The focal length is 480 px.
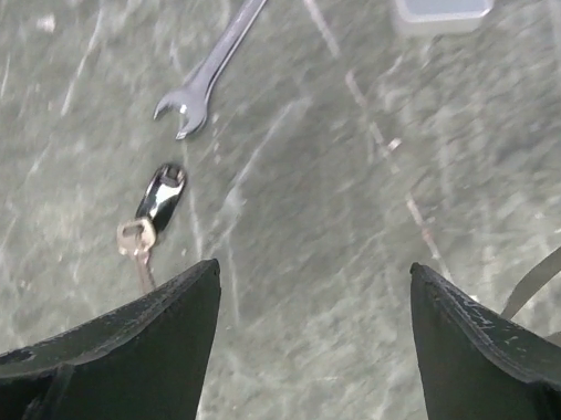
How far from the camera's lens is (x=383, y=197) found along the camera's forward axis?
0.33 metres

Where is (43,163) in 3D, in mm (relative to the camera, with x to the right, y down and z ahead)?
(-156, -31, 336)

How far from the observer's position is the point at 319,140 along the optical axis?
339 mm

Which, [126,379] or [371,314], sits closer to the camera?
[126,379]

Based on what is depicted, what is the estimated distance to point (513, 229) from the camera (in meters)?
0.33

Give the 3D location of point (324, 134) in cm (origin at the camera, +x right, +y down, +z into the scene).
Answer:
(3.2, -5.4, 34.0)

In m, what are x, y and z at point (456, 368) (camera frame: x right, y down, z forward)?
(0.035, 0.031, 0.091)

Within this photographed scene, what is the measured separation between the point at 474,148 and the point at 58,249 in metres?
0.29

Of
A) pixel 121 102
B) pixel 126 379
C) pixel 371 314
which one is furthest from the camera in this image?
pixel 121 102

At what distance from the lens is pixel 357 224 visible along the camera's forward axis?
0.33 meters

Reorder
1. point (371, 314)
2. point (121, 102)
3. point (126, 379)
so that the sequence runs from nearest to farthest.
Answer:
point (126, 379) → point (371, 314) → point (121, 102)

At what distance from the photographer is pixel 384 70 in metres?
0.35

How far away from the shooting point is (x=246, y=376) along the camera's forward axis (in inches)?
12.19

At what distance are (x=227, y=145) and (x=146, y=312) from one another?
245mm

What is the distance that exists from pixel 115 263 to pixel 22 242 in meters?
0.06

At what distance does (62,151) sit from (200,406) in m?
0.19

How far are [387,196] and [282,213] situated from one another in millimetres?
75

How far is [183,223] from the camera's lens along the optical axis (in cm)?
32.8

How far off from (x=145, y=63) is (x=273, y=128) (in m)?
0.10

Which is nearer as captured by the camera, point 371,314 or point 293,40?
point 371,314

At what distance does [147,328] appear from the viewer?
0.09 meters

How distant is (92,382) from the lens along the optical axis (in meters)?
0.07
